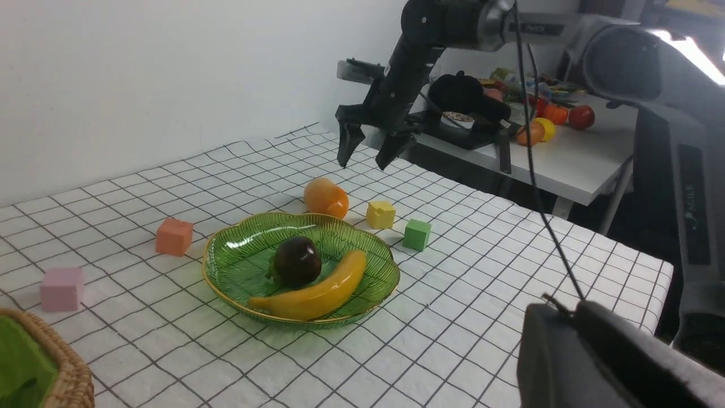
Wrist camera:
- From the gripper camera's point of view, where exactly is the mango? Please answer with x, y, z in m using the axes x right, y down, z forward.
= (-0.064, -0.018, 0.818)
